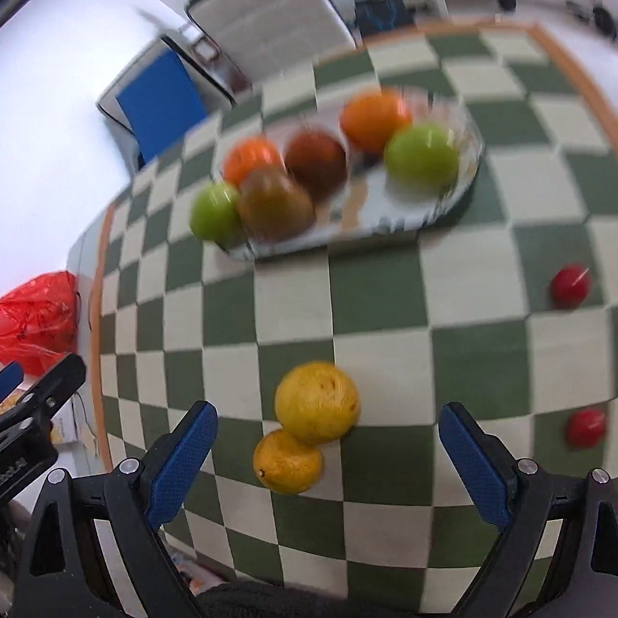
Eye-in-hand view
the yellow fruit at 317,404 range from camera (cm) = 19.2
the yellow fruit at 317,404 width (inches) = 2.3
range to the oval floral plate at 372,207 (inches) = 9.2
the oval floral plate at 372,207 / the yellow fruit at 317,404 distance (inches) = 6.5
